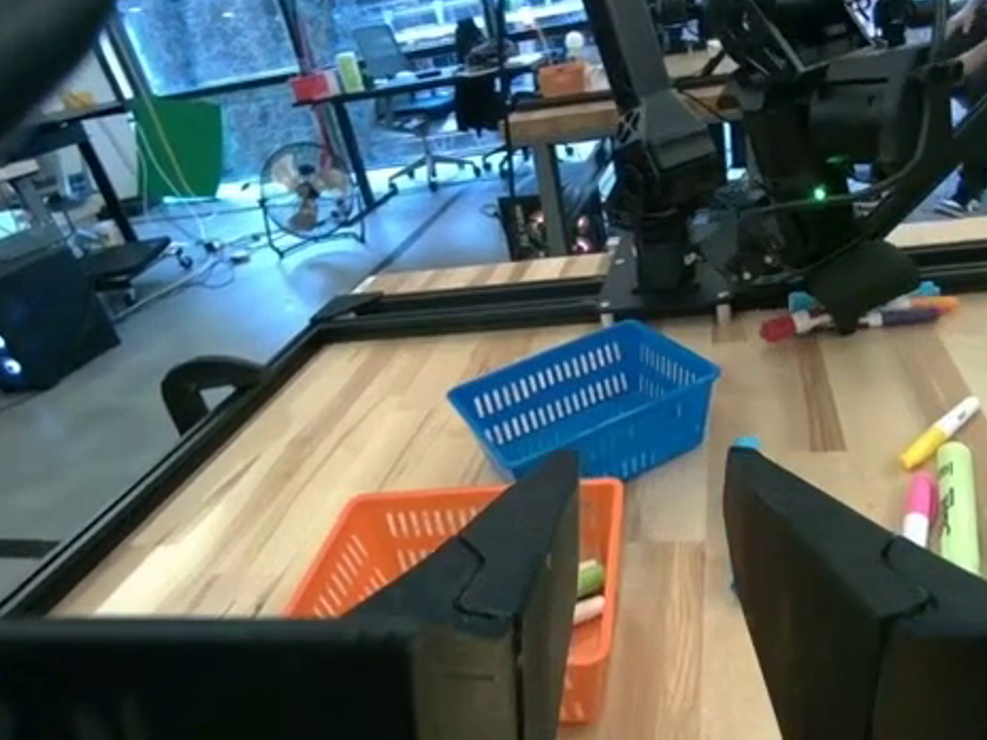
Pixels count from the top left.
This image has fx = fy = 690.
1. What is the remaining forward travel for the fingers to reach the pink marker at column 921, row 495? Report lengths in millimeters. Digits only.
235
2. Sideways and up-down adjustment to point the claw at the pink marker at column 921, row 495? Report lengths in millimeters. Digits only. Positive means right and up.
[+170, -142]
